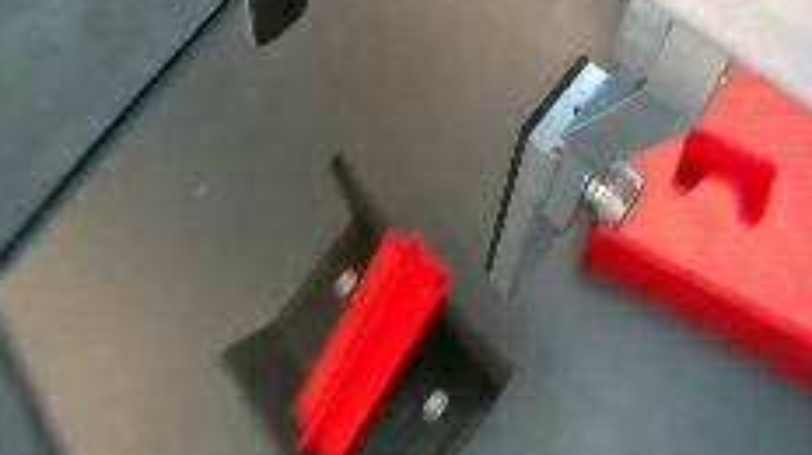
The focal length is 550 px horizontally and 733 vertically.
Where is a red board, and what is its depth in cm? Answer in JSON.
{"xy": [404, 285], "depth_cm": 25.4}
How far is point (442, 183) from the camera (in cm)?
34.9
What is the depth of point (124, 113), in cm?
39.9
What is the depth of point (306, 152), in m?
0.371
